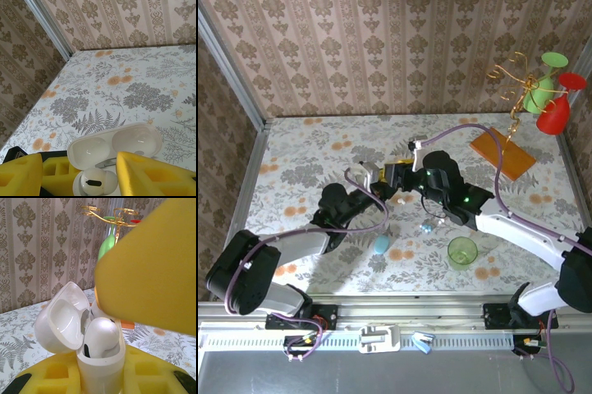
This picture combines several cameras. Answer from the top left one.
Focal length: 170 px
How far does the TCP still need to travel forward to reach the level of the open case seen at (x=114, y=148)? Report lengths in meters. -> The open case seen at (x=114, y=148) is 0.011 m ahead.
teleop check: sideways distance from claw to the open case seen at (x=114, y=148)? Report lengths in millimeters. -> 22 mm to the right, approximately.
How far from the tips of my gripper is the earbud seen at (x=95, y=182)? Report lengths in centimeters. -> Something like 1.6 cm.
